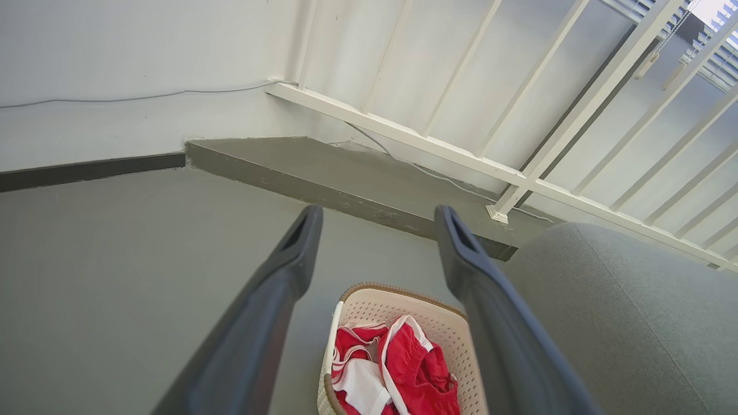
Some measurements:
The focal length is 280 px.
Q1. Is the spot at pixel [513, 34] farther from the camera than the spot at pixel [55, 305]? (yes/no)
A1. Yes.

Q2. Give me the depth of the spot at pixel [661, 378]. Answer in inches. Round it. Answer in a sentence.
A2. The camera is separated from the spot at pixel [661, 378] by 15 inches.

Q3. Could you check which is nearer to the camera, the laundry basket at [456, 334] or the spot at pixel [347, 88]? Answer in a sentence.
A3. From the camera's viewpoint, the closer of the laundry basket at [456, 334] and the spot at pixel [347, 88] is the laundry basket at [456, 334].

Q4. Find the depth of the spot at pixel [571, 310]. Answer in inches. Round it. Answer in a sentence.
A4. In camera coordinates, the spot at pixel [571, 310] has a depth of 21 inches.

Q5. So how far is the laundry basket at [456, 334] from the spot at pixel [347, 88]? Answer in inches. Round it. Answer in a sentence.
A5. The direct distance between the laundry basket at [456, 334] and the spot at pixel [347, 88] works out to 30 inches.

Q6. Kindly provide the distance between the spot at pixel [463, 140] and the spot at pixel [513, 34]. Answer in inches. Round it. Answer in a sentence.
A6. The Euclidean distance from the spot at pixel [463, 140] to the spot at pixel [513, 34] measures 13 inches.

